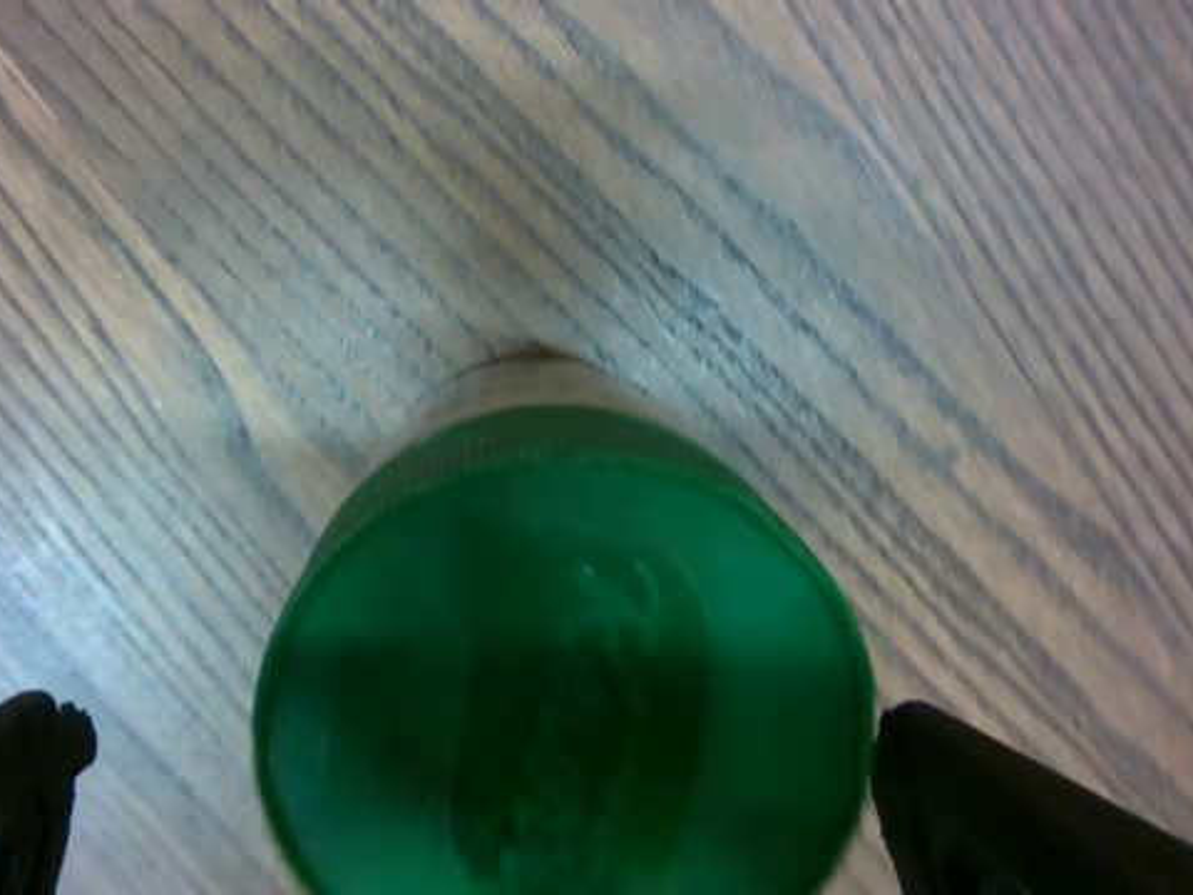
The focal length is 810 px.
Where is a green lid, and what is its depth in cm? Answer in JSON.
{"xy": [562, 657], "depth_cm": 8.2}
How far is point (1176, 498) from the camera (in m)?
0.166
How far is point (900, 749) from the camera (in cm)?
9.0
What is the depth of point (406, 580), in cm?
8.1
